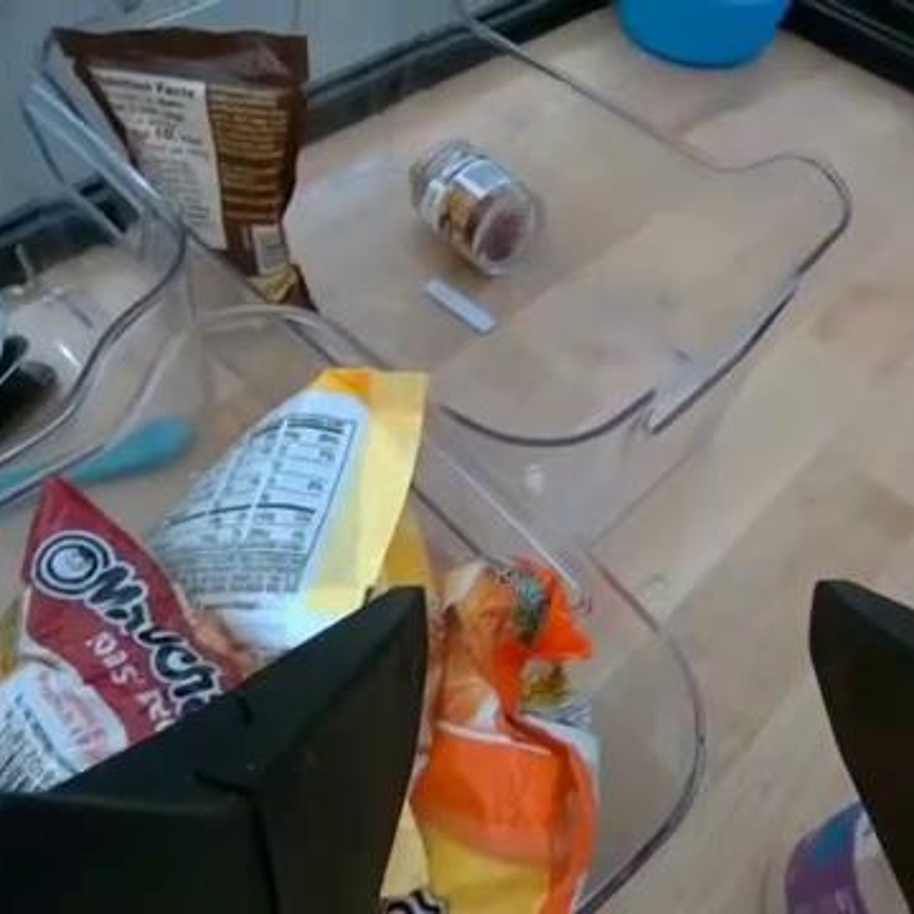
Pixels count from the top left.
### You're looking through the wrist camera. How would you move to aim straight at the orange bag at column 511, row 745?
left: 0.6 inches, down: 2.2 inches

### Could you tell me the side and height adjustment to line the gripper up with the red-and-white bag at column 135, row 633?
left: 3.4 inches, down: 1.1 inches

